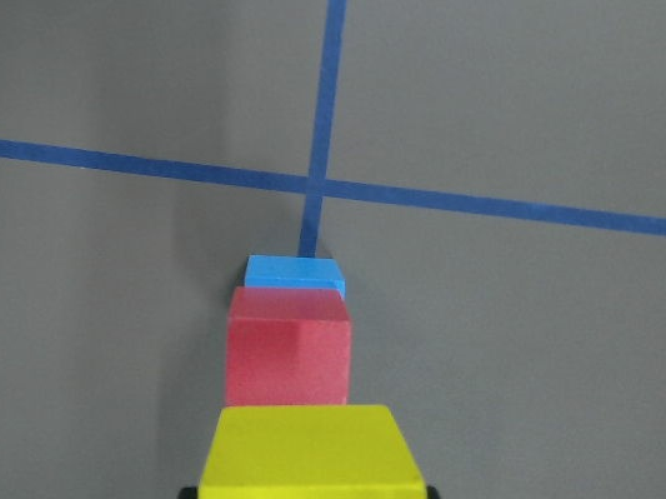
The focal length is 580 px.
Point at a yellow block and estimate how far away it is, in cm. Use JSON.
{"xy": [311, 447], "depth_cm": 15.5}
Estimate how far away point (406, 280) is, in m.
0.34
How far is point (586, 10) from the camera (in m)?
0.32
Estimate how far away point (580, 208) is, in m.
0.33
